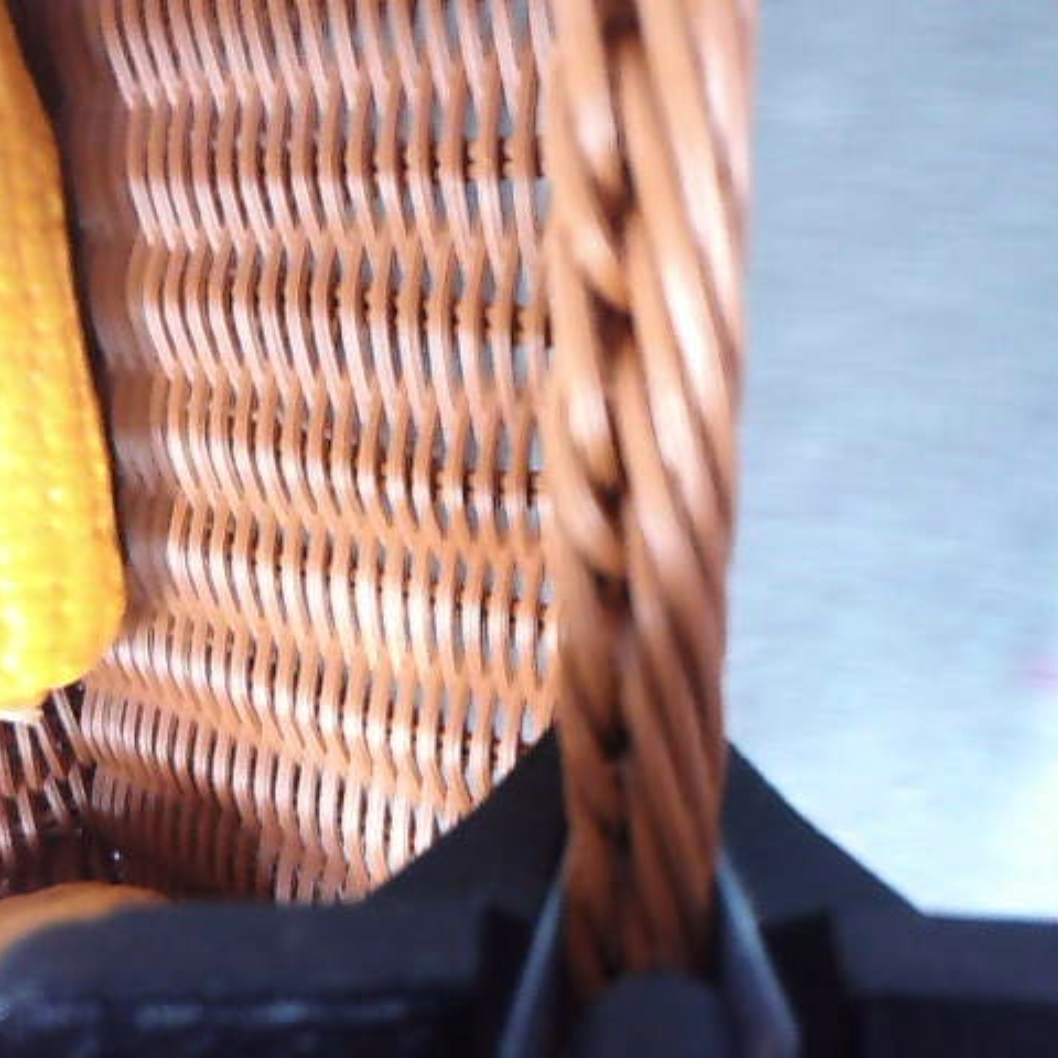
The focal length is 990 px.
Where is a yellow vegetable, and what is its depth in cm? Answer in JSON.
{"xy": [20, 563], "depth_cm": 18.8}
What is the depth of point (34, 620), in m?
0.190
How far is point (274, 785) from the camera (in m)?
0.200
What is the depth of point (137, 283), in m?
0.194
